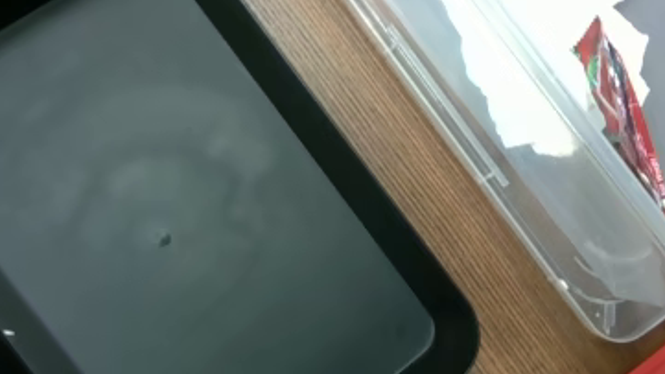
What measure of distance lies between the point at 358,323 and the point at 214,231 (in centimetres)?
8.4

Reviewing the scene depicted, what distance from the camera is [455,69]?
1.031 ft

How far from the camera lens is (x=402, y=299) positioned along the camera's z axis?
30.2cm

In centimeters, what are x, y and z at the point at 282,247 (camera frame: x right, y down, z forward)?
(-2.4, 3.1, 30.0)

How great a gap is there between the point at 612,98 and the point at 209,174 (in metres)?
0.199

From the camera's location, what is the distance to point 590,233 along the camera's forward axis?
0.301 meters

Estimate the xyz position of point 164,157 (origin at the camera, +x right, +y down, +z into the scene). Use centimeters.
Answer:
(-8.1, -1.4, 30.2)

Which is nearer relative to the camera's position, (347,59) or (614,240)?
(614,240)

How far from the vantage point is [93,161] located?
298mm

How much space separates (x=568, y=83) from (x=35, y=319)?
28.0 centimetres

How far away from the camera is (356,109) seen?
0.317 meters

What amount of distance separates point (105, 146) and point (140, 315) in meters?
0.083

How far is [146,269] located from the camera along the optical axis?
0.958ft

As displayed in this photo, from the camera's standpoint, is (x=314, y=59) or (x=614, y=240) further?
(x=314, y=59)

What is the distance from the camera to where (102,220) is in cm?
29.4

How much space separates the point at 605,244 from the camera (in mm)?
293

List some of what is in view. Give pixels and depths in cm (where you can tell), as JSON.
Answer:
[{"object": "black tray", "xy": [140, 255], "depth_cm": 29.3}, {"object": "white napkin", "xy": [529, 15]}]
